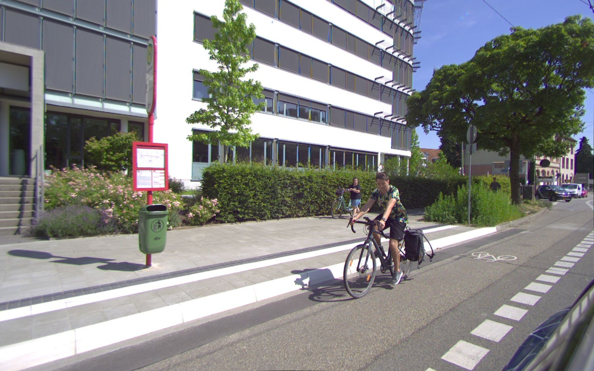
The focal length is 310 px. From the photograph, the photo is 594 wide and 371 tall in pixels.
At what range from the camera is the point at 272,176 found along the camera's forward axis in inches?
410

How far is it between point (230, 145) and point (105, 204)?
452 centimetres

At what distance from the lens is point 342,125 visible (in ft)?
81.6

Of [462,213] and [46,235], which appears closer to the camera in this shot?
[46,235]

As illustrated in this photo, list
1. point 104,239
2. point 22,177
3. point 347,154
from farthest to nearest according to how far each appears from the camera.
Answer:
point 347,154, point 22,177, point 104,239

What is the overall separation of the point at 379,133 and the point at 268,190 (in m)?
20.3

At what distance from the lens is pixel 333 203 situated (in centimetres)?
1111

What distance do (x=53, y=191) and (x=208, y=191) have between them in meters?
4.02

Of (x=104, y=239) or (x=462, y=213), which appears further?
(x=462, y=213)

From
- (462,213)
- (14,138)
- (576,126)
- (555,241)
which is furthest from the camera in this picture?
(576,126)

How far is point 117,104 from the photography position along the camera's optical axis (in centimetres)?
1405

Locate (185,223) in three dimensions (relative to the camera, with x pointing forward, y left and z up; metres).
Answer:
(8.70, 3.06, -1.14)

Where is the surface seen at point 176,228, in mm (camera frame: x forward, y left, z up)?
(8275, 3145, -1220)

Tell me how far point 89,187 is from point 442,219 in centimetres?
1149

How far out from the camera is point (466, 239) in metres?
8.61

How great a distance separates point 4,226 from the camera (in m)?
7.25

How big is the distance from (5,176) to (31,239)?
609cm

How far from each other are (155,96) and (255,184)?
552 cm

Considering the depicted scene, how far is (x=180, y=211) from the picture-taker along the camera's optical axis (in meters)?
9.66

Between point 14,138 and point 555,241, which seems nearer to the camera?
point 555,241

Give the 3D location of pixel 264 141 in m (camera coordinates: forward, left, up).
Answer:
(23.99, 2.20, 3.05)

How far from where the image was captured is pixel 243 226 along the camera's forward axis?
8.96 metres

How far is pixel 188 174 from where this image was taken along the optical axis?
16.7m
